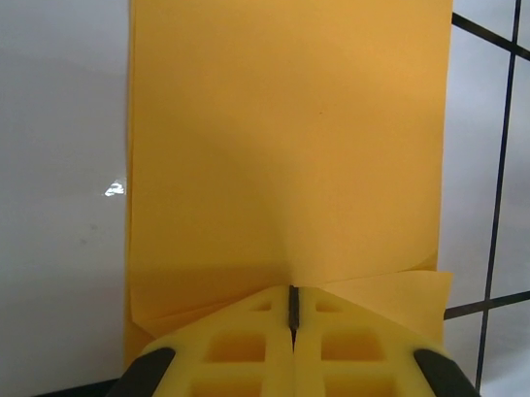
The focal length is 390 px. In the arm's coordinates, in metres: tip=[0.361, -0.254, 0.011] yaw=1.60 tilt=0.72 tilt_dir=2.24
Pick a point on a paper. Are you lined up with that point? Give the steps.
Paper: pixel (288, 51)
Going straight down, the gripper lands at: (287, 302)
Error right in the image ≈ 0.000 m
Error up in the image ≈ 0.062 m
Image right, in the arm's axes = (cos(yaw), sin(yaw)) = (cos(1.60), sin(1.60)) = (-0.029, 1.000)
Image up, in the arm's axes = (-sin(yaw), cos(yaw)) = (-1.000, -0.029)
Move = error right × image right + error up × image up = 0.000 × (-0.029, 1.000) + 0.062 × (-1.000, -0.029) = (-0.062, -0.002) m
Goal = tip + move = (0.361, -0.254) + (-0.062, -0.002) = (0.299, -0.256) m
Length of the move = √((-0.062)² + (-0.002)²) = 0.062 m
Lined up (within 0.02 m)? 0.062 ≥ 0.02, so no
